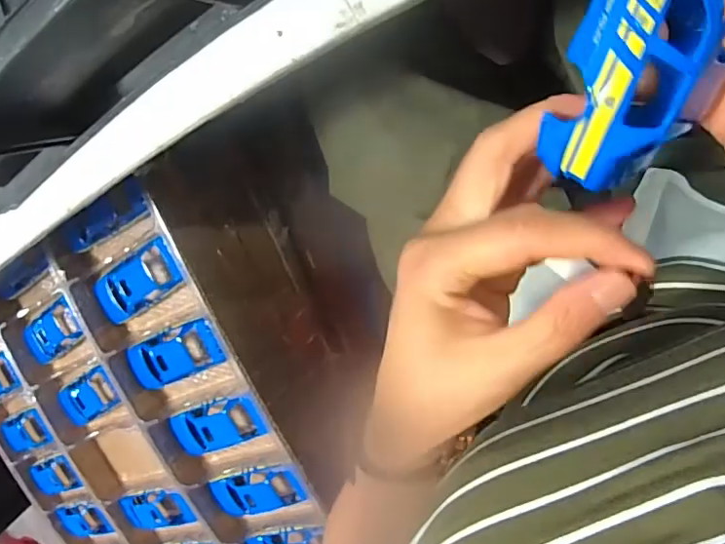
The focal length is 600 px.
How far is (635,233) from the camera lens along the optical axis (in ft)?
1.23

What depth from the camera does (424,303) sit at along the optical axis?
0.20 m

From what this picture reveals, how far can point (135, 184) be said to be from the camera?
490mm

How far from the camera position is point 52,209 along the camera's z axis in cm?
34.1

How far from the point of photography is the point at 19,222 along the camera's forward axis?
355 millimetres

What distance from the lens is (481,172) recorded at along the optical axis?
21.1 cm

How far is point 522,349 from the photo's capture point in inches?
7.63

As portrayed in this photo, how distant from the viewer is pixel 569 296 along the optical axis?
18.5 cm

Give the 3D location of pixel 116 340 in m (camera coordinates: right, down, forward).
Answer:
(-0.252, 0.069, 0.574)

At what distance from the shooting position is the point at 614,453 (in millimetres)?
205

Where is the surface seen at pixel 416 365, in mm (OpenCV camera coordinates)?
(19, 34, 215)
